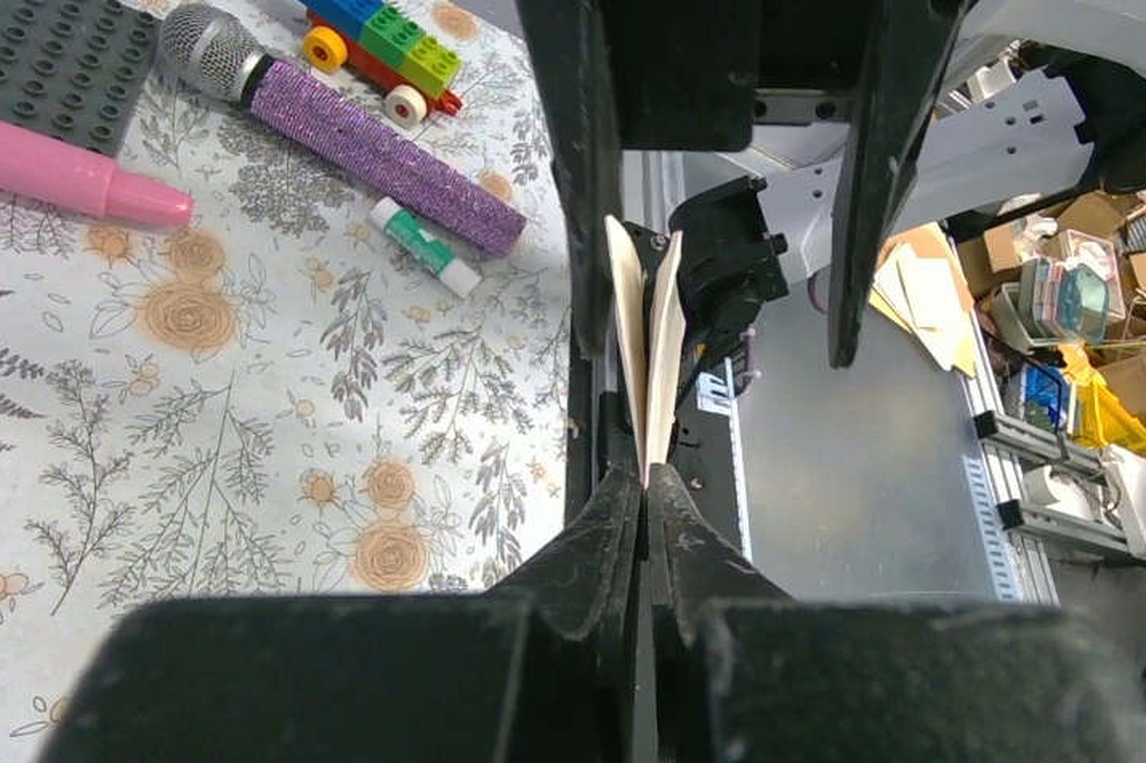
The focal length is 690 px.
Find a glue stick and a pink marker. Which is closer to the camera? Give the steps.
Glue stick: pixel (425, 246), depth ≈ 46.2 cm
Pink marker: pixel (76, 177), depth ≈ 34.6 cm
Comparison: 34.6 < 46.2
Closer to the camera: pink marker
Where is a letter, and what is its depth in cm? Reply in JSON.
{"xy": [646, 361], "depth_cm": 14.3}
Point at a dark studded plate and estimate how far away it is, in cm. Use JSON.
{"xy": [52, 64], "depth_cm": 37.9}
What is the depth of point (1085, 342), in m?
2.752
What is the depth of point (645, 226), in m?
0.630
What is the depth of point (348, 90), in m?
0.498
